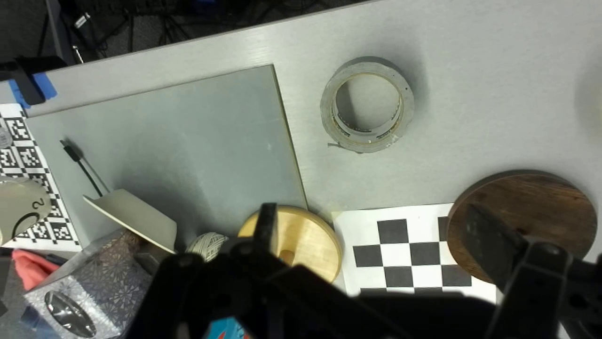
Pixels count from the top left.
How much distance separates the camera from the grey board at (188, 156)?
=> 49.9 cm
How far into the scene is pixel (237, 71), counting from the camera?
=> 43.3 cm
